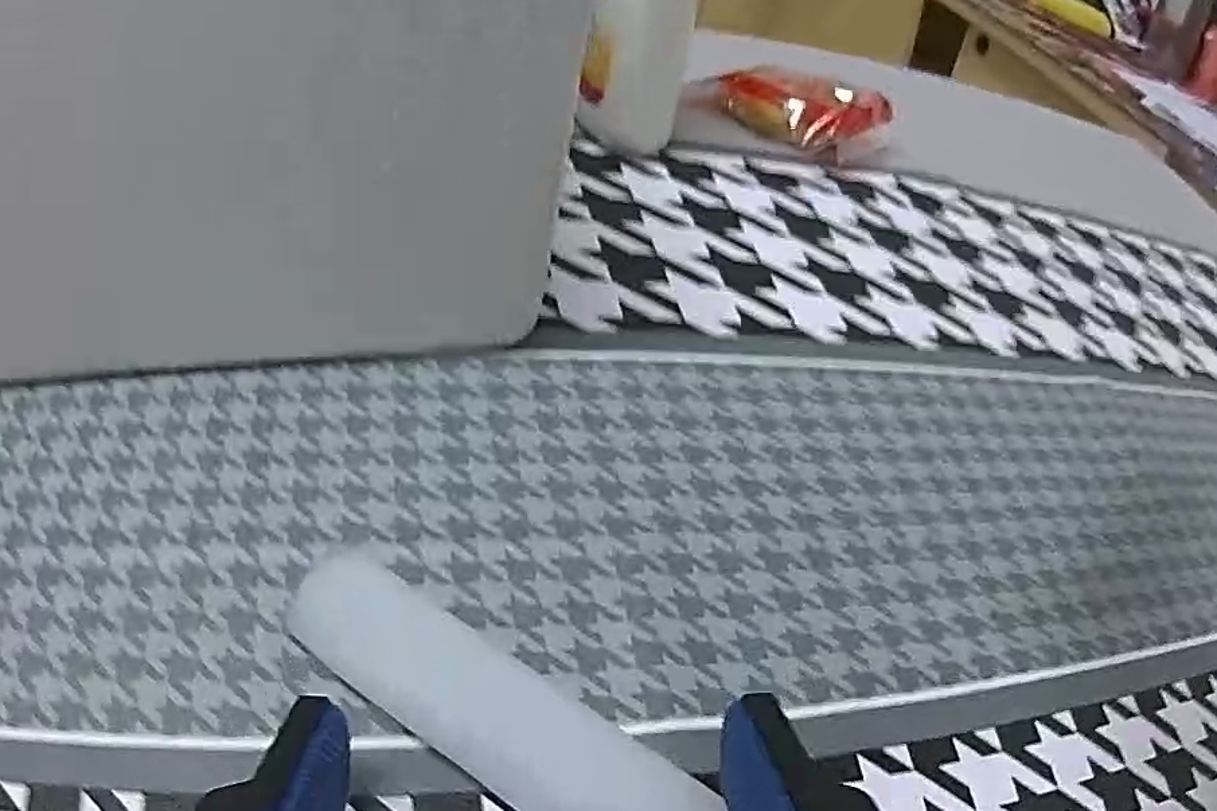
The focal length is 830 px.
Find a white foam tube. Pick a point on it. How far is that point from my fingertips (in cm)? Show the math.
Where the fingertips would meet: at (529, 712), depth ~ 13.1 cm
White foam tube: at (611, 802), depth ~ 12.9 cm
Forward = object depth - fingertip depth = 12.9 - 13.1 = -0.2 cm
Right of the fingertips ~ 1.3 cm
Down from the fingertips ~ 1.5 cm
Straight-line distance = sqrt(forward**2 + right**2 + down**2) = sqrt((-0.2)**2 + 1.3**2 + 1.5**2) = 2.0 cm
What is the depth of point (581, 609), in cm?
16.4
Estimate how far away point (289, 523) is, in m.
0.170
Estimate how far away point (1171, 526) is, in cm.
20.0
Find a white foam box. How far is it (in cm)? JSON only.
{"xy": [201, 0], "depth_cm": 12.5}
